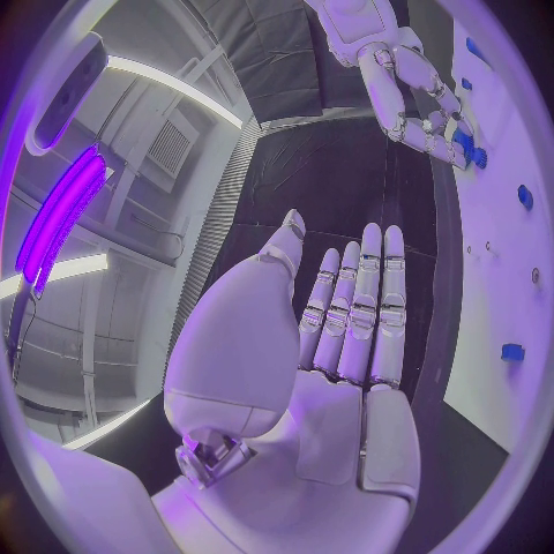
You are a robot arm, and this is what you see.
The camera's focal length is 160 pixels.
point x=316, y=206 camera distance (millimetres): 812
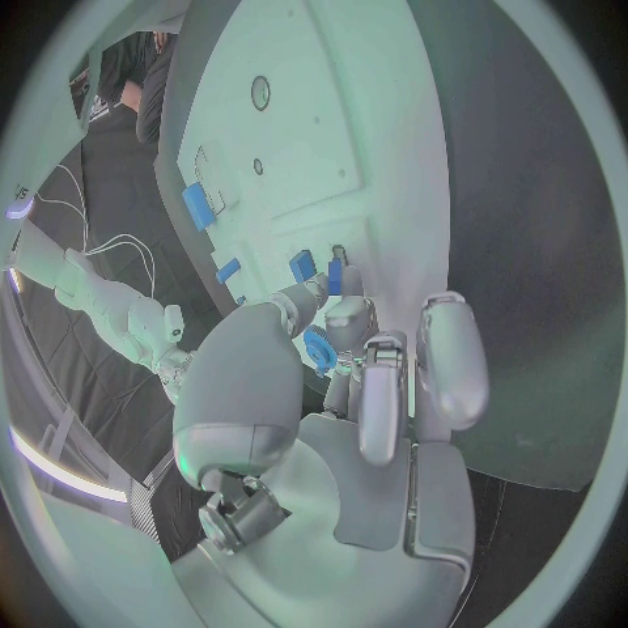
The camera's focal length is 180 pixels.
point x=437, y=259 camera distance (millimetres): 93
